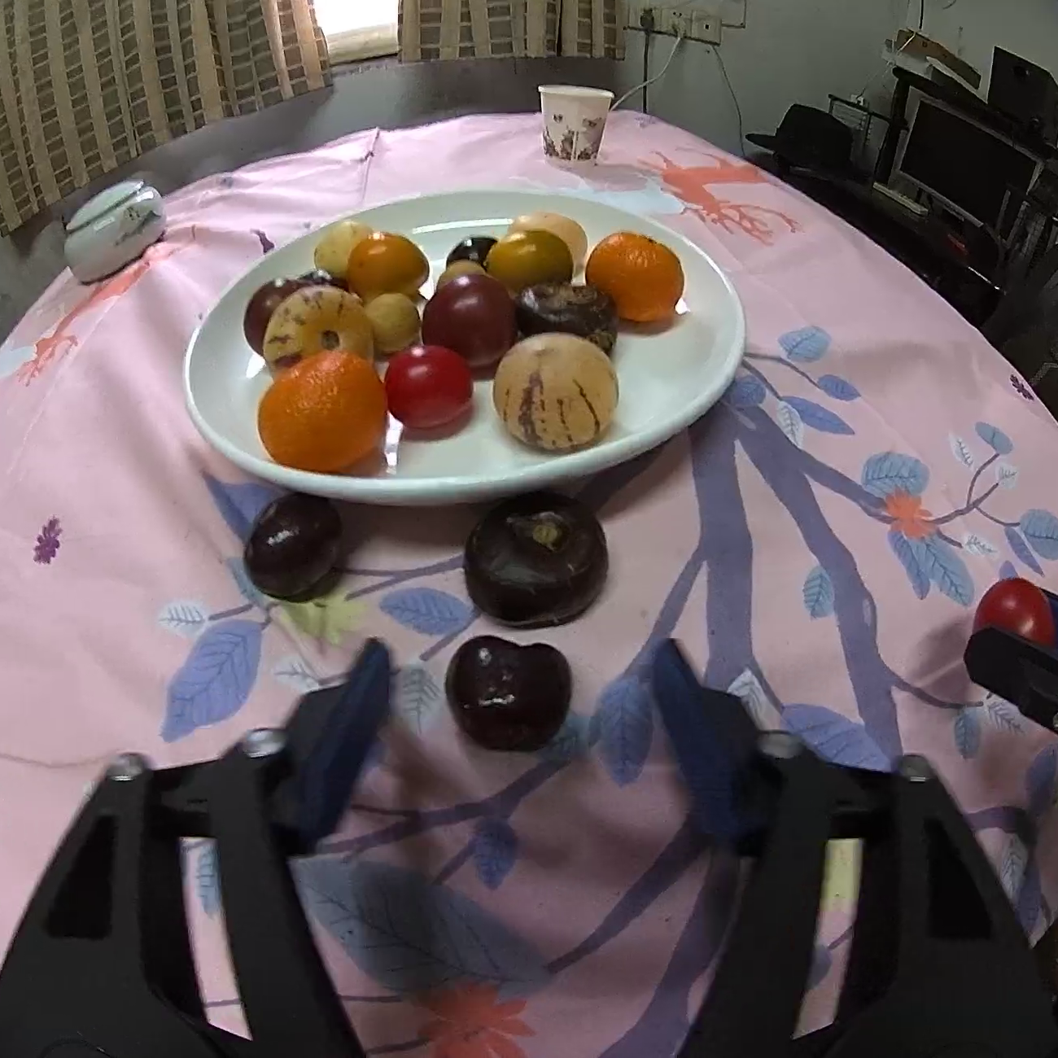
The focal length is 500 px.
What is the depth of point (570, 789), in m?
0.12
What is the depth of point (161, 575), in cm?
15.6
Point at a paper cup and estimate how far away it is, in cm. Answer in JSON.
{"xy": [576, 124], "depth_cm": 36.1}
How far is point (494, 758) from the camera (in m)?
0.12
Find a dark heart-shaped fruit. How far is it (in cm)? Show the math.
Pixel: (508, 692)
Endpoints: (445, 686), (570, 705)
Span in the image = sqrt((570 - 445)**2 + (705 - 686)**2) = 126 px
True span ~ 3.1 cm
Depth = focal length * true span / span in the image = 500 * 3.1 / 126 = 12.3 cm
